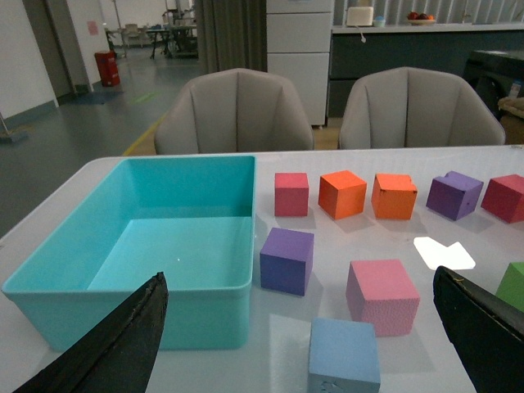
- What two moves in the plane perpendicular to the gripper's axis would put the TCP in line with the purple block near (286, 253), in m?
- Right by 0.023 meters and down by 0.188 meters.
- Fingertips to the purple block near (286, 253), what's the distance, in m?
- 0.307 meters.
